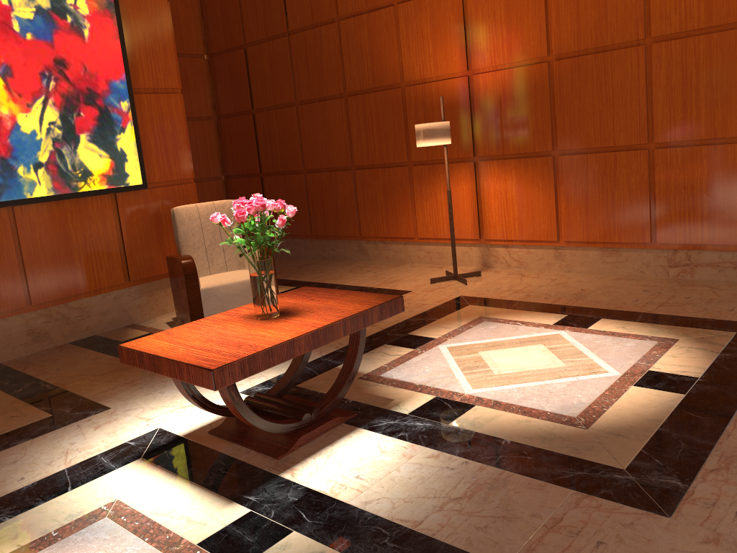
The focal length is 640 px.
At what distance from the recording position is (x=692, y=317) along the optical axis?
4105mm

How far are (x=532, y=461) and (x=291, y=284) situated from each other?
4176 millimetres

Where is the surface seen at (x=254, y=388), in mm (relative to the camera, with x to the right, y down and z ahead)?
(-653, 786, 3649)

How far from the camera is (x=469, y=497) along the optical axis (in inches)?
91.5

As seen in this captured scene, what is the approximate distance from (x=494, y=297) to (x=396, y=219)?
202cm

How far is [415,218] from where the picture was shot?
6.72 meters

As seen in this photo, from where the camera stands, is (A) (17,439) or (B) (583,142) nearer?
(A) (17,439)

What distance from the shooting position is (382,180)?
689 cm

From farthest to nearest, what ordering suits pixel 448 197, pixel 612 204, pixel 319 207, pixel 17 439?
1. pixel 319 207
2. pixel 448 197
3. pixel 612 204
4. pixel 17 439

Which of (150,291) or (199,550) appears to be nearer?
(199,550)

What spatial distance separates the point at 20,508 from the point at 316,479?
3.94ft

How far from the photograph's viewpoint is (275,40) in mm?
7570

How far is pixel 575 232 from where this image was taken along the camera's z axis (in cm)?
557

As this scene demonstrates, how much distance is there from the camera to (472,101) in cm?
602

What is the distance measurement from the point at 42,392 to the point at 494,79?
440 centimetres

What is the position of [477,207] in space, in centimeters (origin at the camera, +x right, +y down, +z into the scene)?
(106, -43, 622)

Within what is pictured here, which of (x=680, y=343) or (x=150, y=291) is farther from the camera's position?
(x=150, y=291)

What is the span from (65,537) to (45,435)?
1104 mm

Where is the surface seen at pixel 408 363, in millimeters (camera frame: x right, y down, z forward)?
(238, 669, 3803)

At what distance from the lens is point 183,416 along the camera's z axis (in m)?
3.35

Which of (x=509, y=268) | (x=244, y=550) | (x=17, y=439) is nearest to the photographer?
(x=244, y=550)

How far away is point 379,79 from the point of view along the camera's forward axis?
666 cm

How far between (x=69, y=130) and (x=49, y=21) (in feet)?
2.64
